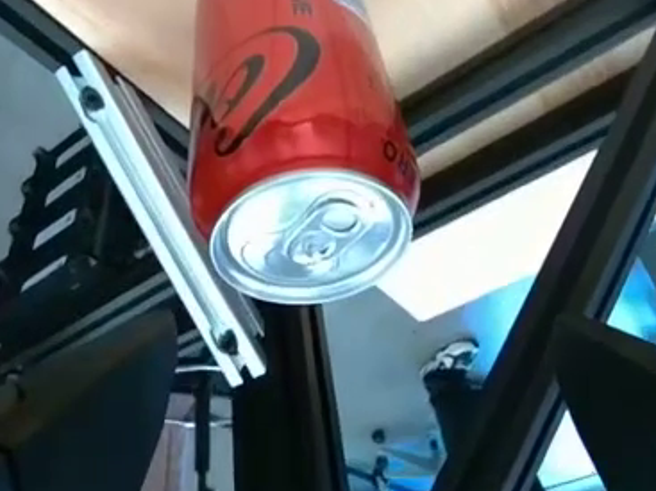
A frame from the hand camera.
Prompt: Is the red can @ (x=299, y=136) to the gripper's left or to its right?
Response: left

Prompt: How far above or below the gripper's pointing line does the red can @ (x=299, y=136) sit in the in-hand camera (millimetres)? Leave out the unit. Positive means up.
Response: 30

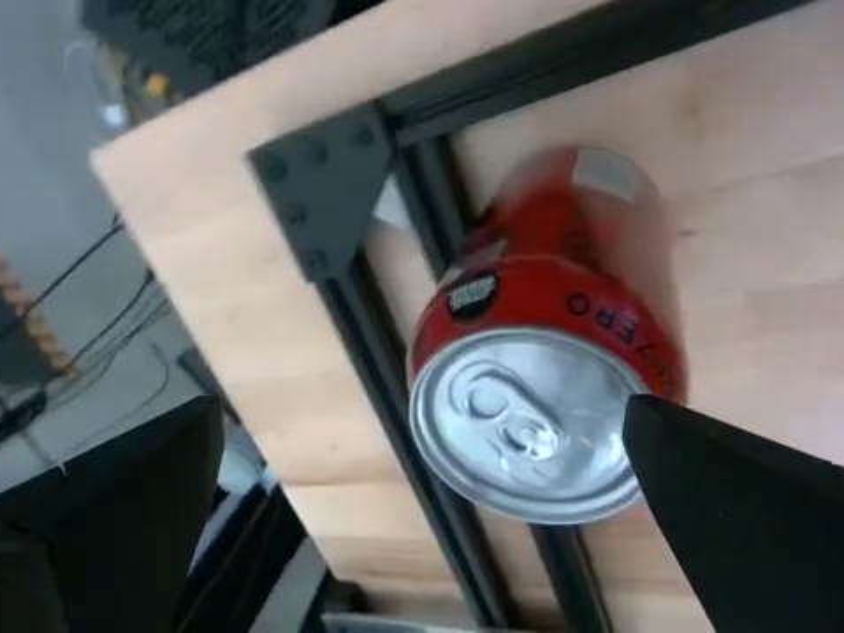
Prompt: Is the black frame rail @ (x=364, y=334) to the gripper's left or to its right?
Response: left

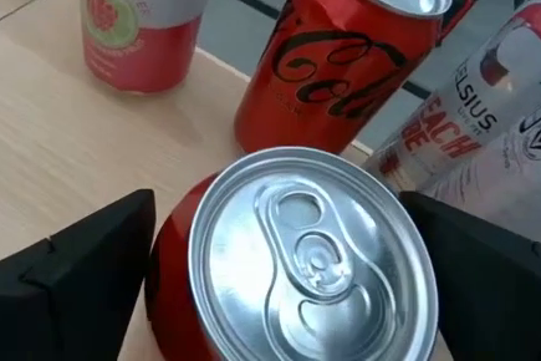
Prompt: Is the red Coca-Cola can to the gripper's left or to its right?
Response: right

